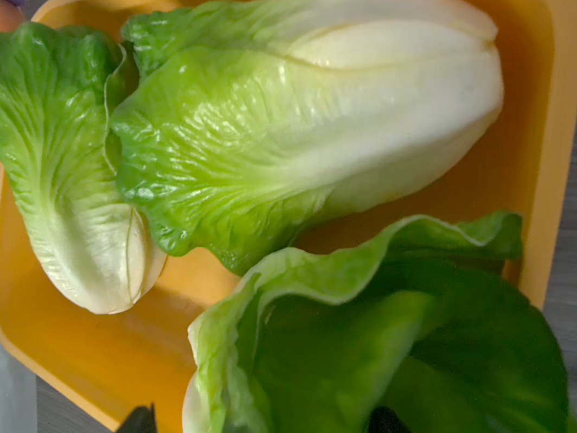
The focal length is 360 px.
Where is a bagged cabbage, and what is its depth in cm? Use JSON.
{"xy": [310, 101], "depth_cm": 13.9}
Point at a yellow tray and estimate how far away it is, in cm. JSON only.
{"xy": [115, 361], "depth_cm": 26.4}
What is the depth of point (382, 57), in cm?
13.4
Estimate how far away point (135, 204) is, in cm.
19.2
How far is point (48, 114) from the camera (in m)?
0.21
